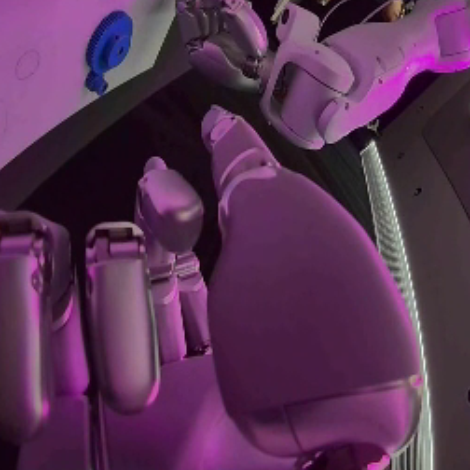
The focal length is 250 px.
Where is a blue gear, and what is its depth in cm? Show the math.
Position in the image: (112, 43)
Edges: (87, 89), (125, 14)
Size in the image = sqrt((125 - 87)**2 + (89 - 14)**2) = 84 px
Actual size ~ 7.8 cm
Distance from the camera = focal length * actual size / size in the image = 250 * 7.8 / 84 = 23.2 cm
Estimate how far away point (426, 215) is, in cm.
154.9
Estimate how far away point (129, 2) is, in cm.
22.0
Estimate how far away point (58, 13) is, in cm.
14.7
